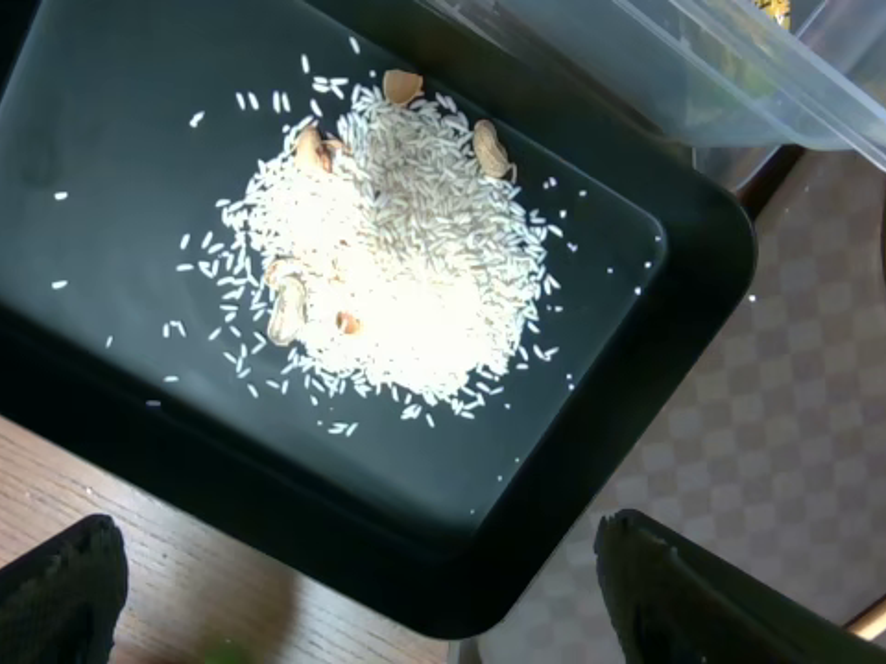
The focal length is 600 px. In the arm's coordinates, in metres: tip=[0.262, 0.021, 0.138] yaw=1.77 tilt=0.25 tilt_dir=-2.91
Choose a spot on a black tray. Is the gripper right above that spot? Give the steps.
Black tray: pixel (416, 513)
Spot straight below the gripper: (358, 345)
Error right in the picture ~ 0.026 m
Error up in the picture ~ -0.075 m
Picture right, in the arm's axes = (cos(yaw), sin(yaw)) = (cos(1.77), sin(1.77)) = (-0.198, 0.980)
Picture up, in the arm's axes = (-sin(yaw), cos(yaw)) = (-0.980, -0.198)
Move = error right * picture right + error up * picture up = 0.026 * (-0.198, 0.980) + (-0.075) * (-0.980, -0.198) = (0.068, 0.040) m
New position = tip + move = (0.262, 0.021) + (0.068, 0.040) = (0.330, 0.061) m
Distance to move = sqrt(0.068**2 + 0.040**2) = 0.079 m
Lined up (within 0.02 m)? 0.079 >= 0.02, so no
